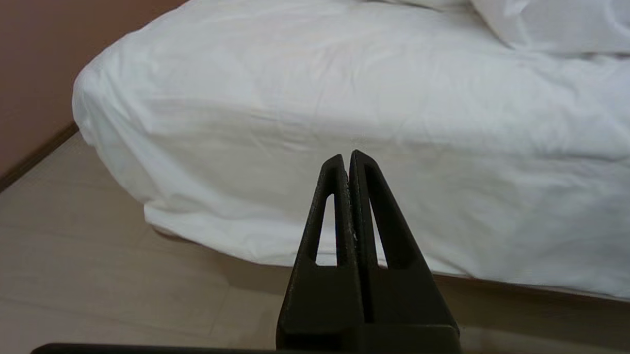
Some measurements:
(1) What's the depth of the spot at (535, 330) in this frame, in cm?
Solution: approximately 74.6 cm
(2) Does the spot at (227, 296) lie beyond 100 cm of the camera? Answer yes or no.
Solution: no
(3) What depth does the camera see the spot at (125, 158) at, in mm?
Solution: approximately 553 mm
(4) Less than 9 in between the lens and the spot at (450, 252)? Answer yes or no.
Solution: no
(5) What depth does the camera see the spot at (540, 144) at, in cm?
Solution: approximately 38.9 cm
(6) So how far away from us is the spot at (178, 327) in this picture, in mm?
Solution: approximately 765 mm
